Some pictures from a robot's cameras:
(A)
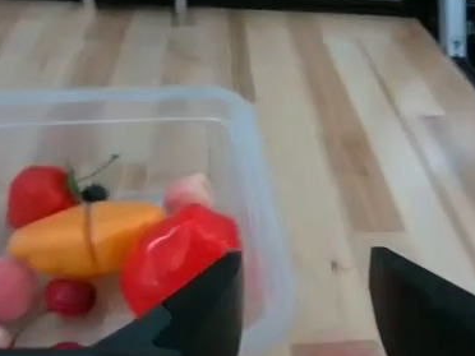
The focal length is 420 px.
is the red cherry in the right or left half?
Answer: Left
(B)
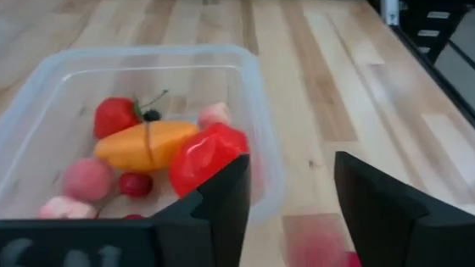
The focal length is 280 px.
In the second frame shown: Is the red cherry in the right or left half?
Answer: Left
